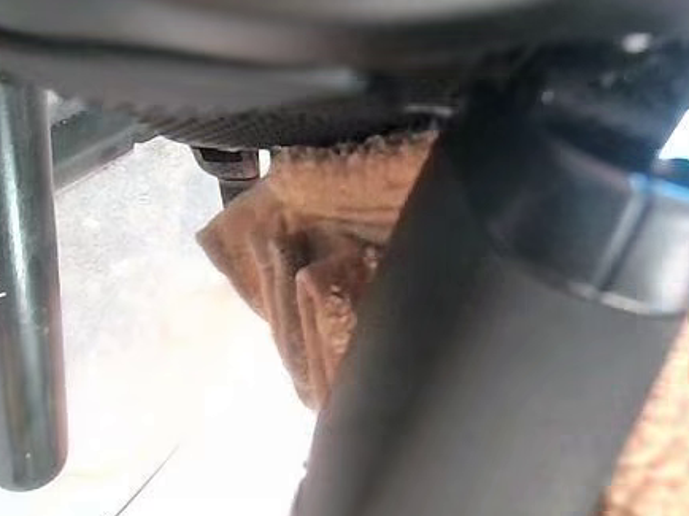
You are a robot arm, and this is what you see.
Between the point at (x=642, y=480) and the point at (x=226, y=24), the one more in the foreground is the point at (x=226, y=24).
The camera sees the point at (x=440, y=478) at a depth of 5.6 cm.
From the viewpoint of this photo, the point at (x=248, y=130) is 7.3 cm away.
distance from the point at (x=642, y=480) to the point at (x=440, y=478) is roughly 3.9 cm
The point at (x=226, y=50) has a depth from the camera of 5.2 cm.
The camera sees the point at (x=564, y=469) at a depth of 5.5 cm.
